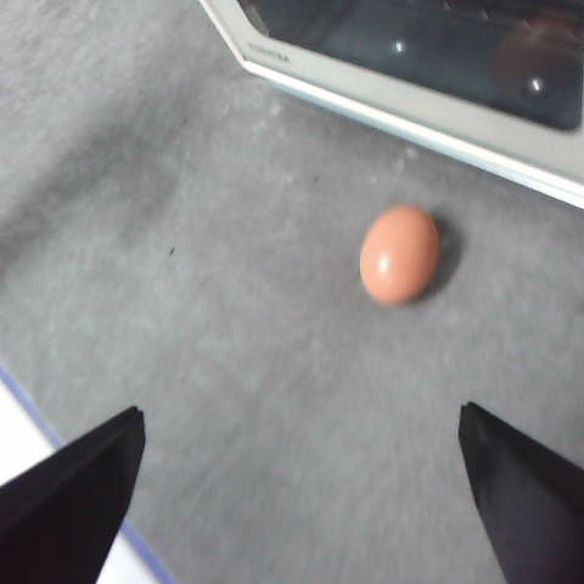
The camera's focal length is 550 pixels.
If the image were flipped top to bottom before planning, on which side, right or left, would the egg @ 398,256 appear?

right

Should someone behind the camera, looking the same way, grab the egg @ 398,256 with their left or right hand to avoid reaching across their body?

right

